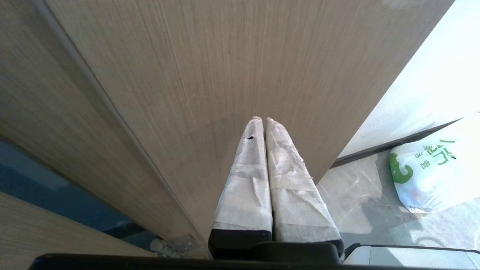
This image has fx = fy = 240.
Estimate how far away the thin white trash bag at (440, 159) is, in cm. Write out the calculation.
Physical span ≈ 21.4 cm
Edges: (431, 134), (457, 203)
Span in the image = √((457 − 431)² + (203 − 134)²) = 74 px
Depth = focal length × physical span / span in the image = 240 × 21.4 / 74 = 69.4 cm
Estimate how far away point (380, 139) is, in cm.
81.4
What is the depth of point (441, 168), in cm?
66.3
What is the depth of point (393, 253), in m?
0.475
